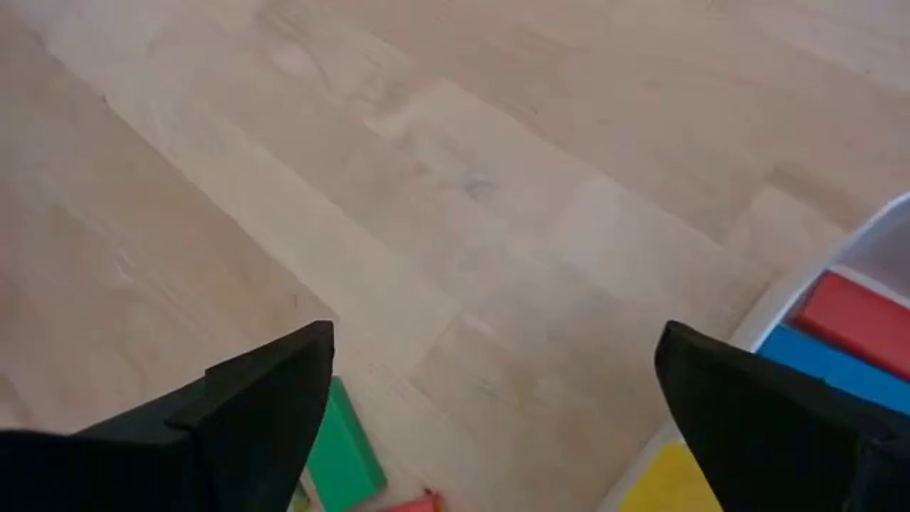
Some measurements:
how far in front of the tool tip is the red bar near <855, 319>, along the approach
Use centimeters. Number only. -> 5.6
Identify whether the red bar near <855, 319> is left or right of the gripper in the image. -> right
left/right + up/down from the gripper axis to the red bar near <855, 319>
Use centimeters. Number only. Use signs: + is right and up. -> [13.9, -2.6]
